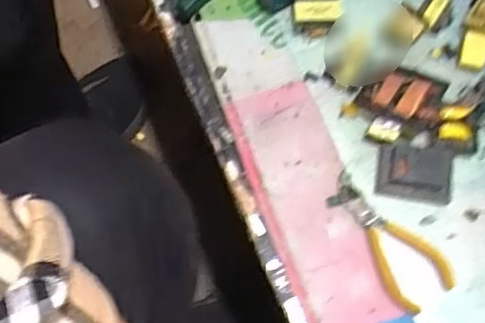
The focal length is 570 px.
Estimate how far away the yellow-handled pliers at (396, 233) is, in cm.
44.0
